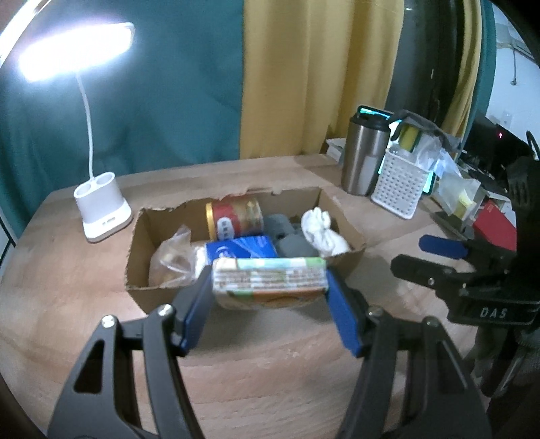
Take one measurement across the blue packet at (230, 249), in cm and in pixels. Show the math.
Real size ≈ 7.3 cm
Opposite edges: (206, 252), (273, 246)
Size in pixels = √((273 - 206)² + (252 - 246)²) = 67 px
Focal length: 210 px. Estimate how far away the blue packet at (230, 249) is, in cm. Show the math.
Depth = focal length × real size / size in pixels = 210 × 7.3 / 67 = 22.9 cm
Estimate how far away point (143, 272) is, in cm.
20.4
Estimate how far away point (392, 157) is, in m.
0.324
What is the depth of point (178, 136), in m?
0.422
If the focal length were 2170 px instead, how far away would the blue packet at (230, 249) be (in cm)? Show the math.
Depth = focal length × real size / size in pixels = 2170 × 7.3 / 67 = 236.4 cm
